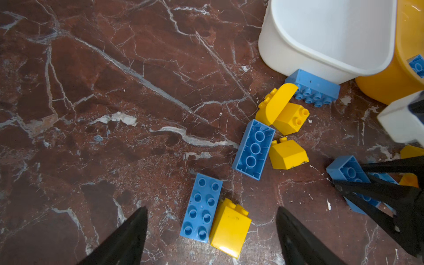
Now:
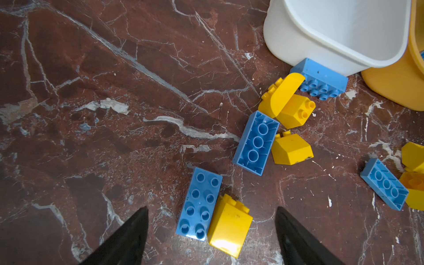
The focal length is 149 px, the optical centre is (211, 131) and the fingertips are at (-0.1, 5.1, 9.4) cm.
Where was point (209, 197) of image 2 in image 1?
[210, 201]
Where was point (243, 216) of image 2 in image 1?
[242, 219]
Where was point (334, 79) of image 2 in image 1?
[326, 87]
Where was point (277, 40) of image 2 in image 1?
[271, 54]
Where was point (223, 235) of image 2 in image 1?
[224, 237]
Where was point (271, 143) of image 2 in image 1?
[268, 149]
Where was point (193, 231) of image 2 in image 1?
[196, 233]
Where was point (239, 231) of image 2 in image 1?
[239, 233]
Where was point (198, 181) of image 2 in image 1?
[200, 186]
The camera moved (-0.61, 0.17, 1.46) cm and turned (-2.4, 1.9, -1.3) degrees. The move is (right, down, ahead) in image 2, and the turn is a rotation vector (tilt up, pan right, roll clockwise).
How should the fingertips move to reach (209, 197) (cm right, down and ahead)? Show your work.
Match in image 1: (210, 201)
Lens distortion: small
Corrected for the turn = (210, 201) rotated by (2.4, -1.9, 1.3) degrees = (204, 193)
Shift in x = 204 - 209 = -5 px, too small to triangulate
Depth by eye ≈ 15.8 cm
Right of the camera ≈ -0.2 cm
Down from the camera ≈ 6.5 cm
Offset = (right, down, depth) - fingertips = (-0.2, 6.5, 15.8) - (-0.1, 5.1, 9.4) = (-0.1, 1.4, 6.4) cm
Between the fingers? no
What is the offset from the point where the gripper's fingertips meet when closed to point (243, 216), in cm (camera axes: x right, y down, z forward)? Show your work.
Match in image 1: (242, 219)
Lens distortion: small
Corrected for the turn = (242, 219) rotated by (2.4, -1.9, 1.3) degrees = (234, 211)
Shift in x = 234 - 243 = -9 px, too small to triangulate
Depth by eye ≈ 15.0 cm
Right of the camera ≈ 3.2 cm
Down from the camera ≈ 8.0 cm
Offset = (right, down, depth) - fingertips = (3.2, 8.0, 15.0) - (-0.1, 5.1, 9.4) = (3.3, 2.9, 5.6) cm
Between the fingers? no
